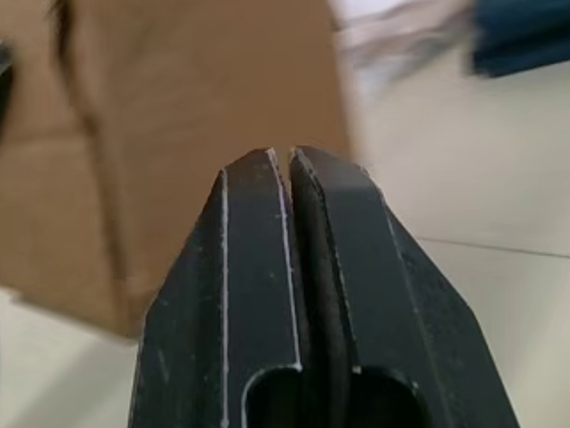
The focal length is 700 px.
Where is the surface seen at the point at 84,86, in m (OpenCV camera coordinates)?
(-0.038, -0.024, 0.128)

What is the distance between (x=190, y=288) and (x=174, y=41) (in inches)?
3.07

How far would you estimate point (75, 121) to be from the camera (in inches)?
5.15

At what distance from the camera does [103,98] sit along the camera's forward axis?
0.127 metres

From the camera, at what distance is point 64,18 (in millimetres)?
126

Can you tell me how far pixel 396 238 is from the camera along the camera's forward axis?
0.243ft

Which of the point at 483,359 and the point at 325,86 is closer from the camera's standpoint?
the point at 483,359

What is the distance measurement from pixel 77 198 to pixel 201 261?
7.6 centimetres

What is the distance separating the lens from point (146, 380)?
63 mm

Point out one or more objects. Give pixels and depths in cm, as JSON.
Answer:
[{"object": "box", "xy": [134, 27], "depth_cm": 12.8}]

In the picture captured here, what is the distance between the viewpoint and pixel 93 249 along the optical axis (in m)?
0.140

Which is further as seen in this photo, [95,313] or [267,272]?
[95,313]

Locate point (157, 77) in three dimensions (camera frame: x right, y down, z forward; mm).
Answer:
(-25, -27, 133)

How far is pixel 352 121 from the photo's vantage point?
0.574ft

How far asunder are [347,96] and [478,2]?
0.396 metres

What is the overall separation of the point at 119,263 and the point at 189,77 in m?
0.039

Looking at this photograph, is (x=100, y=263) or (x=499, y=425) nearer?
(x=499, y=425)

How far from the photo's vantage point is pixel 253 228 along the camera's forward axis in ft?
0.241
